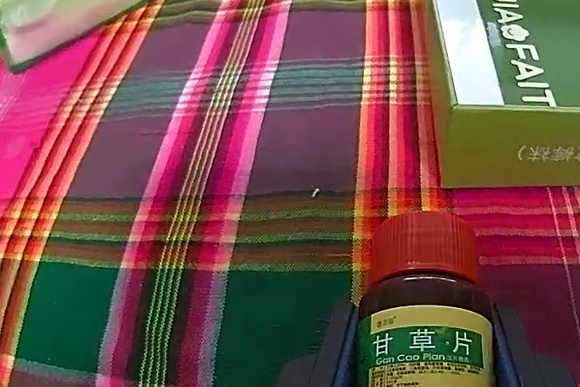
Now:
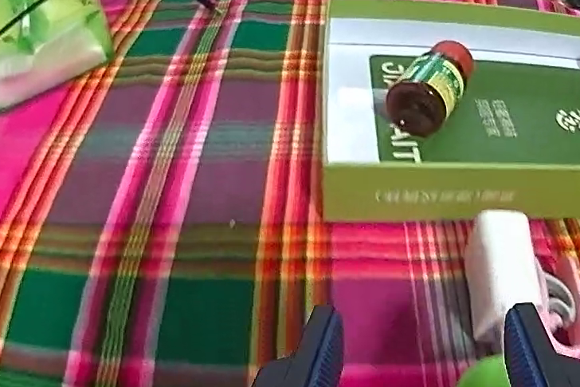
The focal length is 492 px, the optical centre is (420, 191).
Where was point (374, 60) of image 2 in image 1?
out of view
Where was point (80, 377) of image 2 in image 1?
out of view
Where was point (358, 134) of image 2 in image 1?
[474, 72]
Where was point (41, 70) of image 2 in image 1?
[63, 14]
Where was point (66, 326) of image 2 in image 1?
[91, 340]
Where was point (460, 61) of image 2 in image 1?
moved
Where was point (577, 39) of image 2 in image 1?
out of view
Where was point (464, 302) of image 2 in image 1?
out of view
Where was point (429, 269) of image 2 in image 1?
out of view
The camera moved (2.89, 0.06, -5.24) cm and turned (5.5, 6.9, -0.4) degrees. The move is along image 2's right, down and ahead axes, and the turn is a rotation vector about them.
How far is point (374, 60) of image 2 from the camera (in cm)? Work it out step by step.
Match in image 1: out of view, so can't triangulate
Depth ≈ 29.2 cm
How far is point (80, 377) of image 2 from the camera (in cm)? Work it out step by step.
Match in image 1: out of view, so can't triangulate
Depth ≈ 14.1 cm
